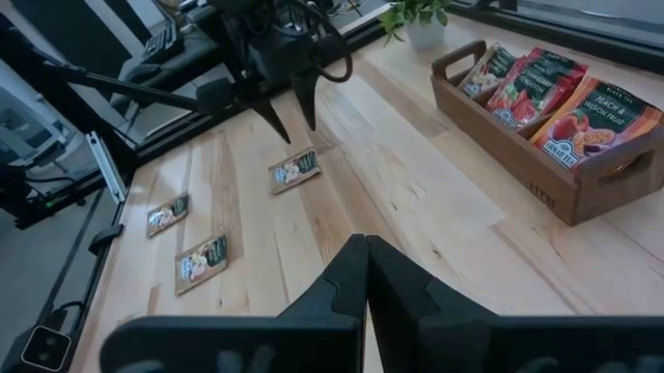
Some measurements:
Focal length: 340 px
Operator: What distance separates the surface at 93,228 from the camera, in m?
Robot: approx. 0.600 m
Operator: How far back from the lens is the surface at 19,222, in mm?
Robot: approx. 707 mm
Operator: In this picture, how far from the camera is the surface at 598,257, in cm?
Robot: approx. 25.1 cm
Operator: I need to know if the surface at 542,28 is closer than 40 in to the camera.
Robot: yes
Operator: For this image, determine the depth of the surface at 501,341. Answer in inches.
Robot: approx. 1.4 in
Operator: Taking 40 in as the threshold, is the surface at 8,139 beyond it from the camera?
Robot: yes
